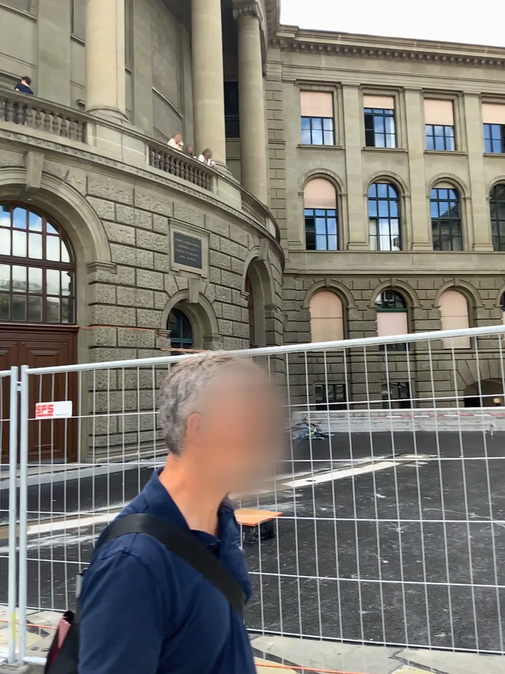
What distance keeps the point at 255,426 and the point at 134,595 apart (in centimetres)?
38

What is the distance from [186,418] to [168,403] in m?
0.05

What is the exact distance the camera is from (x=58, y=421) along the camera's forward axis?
3531mm

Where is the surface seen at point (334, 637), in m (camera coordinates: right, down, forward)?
(0.54, 2.02, 3.75)

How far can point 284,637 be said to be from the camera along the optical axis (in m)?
3.86

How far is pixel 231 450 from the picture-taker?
1.09m

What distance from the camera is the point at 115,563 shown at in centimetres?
92

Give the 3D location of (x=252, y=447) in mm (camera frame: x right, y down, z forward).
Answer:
(-2, 223, 1111)

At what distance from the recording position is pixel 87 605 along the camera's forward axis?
2.98 ft

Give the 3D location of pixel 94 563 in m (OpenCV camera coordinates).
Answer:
(-0.27, 0.38, 0.94)

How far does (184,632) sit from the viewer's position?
99 centimetres

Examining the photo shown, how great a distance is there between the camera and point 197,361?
3.67 feet

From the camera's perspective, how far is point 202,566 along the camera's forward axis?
1.11 metres

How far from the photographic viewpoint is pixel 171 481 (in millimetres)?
1092
